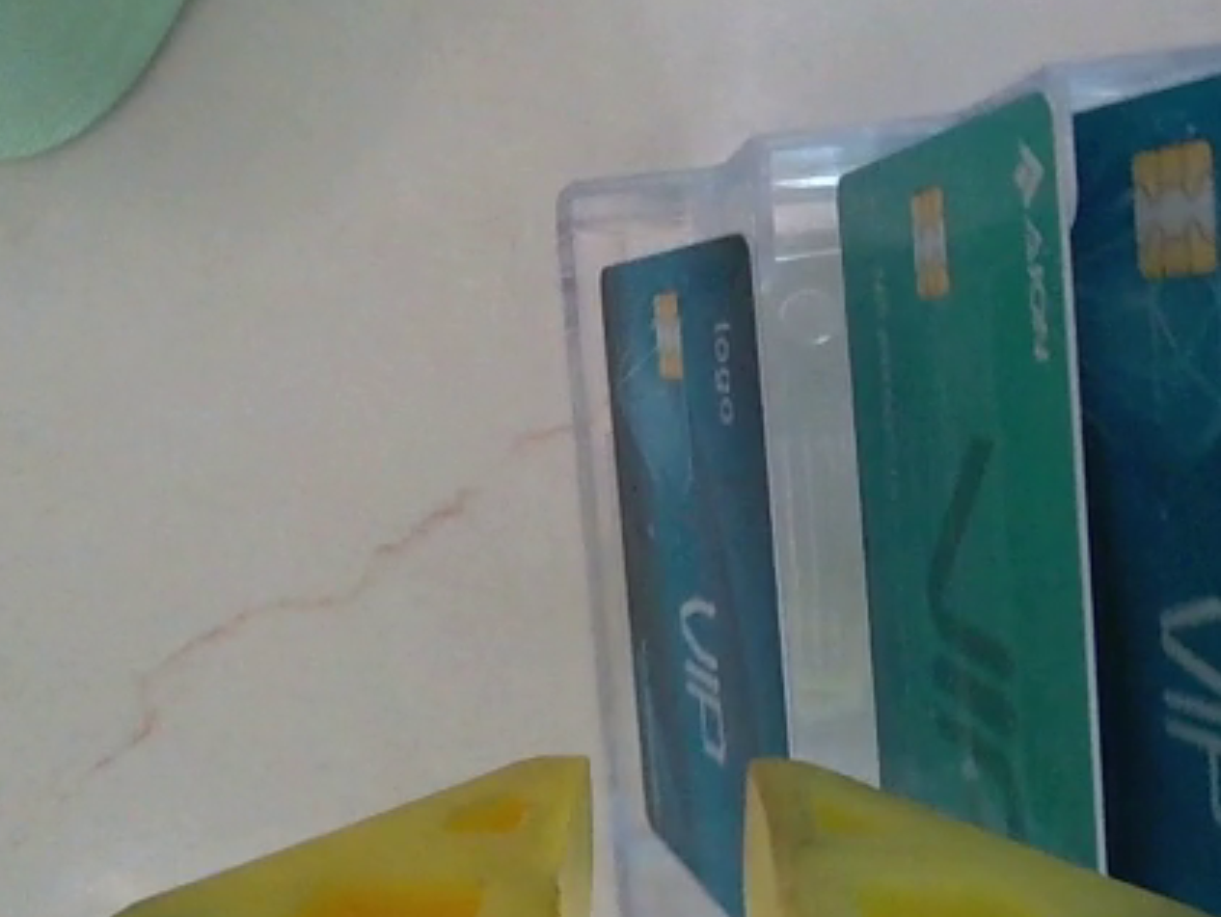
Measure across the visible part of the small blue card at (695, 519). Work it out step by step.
Real size ≈ 8.6 cm
Opposite edges: (673, 248), (728, 914)
Size in pixels = √((728 − 673)² + (914 − 248)²) = 668 px
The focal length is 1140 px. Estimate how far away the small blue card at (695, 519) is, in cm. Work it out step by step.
Depth = focal length × real size ÷ size in pixels = 1140 × 8.6 ÷ 668 = 14.7 cm
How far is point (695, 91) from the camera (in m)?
0.168
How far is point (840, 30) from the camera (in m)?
0.165
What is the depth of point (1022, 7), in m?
0.162
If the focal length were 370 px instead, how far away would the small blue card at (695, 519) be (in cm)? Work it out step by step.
Depth = focal length × real size ÷ size in pixels = 370 × 8.6 ÷ 668 = 4.8 cm
